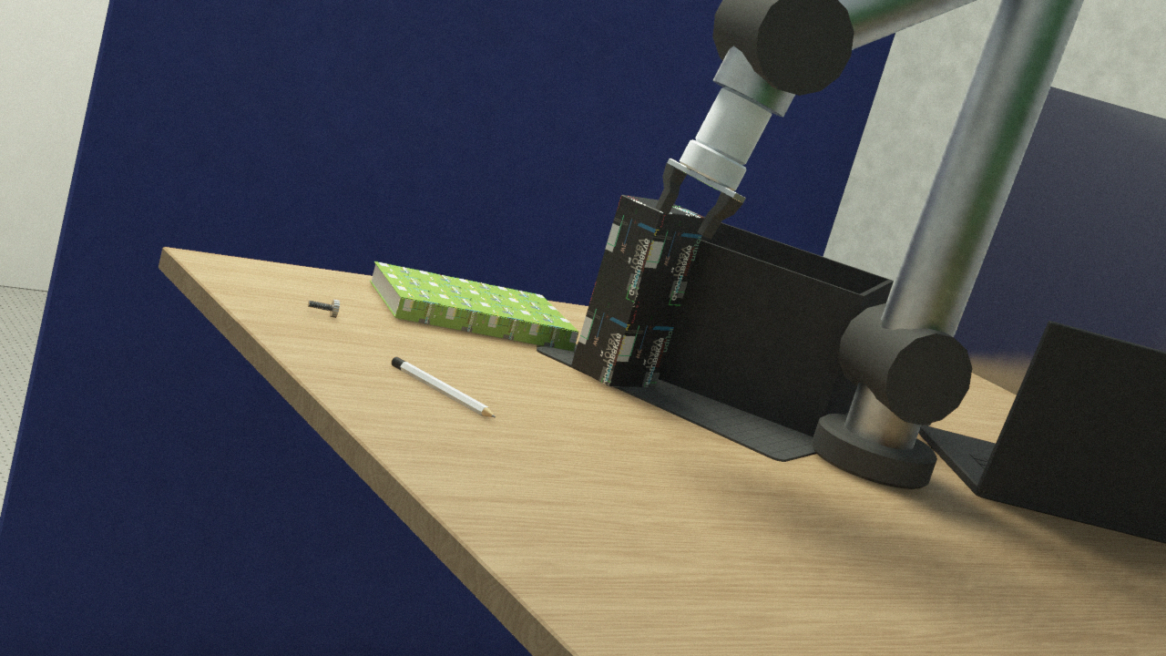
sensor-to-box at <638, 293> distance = 1.70 meters.
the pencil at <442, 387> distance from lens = 1.52 meters.
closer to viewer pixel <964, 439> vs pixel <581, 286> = Pixel <964, 439>.
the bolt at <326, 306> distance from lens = 1.68 meters.
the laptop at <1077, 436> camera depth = 1.70 meters.
